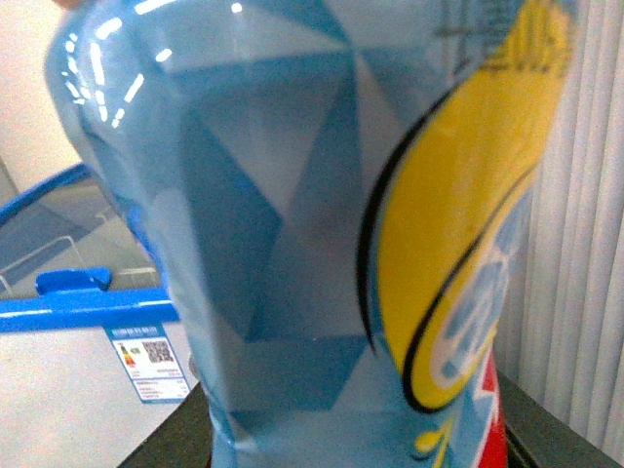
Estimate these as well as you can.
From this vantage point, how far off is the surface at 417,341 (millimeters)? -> I'd say 60 millimeters.
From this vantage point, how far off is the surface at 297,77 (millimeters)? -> I'd say 46 millimeters.
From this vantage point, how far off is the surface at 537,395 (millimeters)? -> I'd say 652 millimeters.
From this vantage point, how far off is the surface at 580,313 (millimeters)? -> I'd say 506 millimeters.
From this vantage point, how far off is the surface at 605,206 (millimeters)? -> I'd say 439 millimeters.
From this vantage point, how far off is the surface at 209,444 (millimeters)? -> I'd say 60 millimeters.
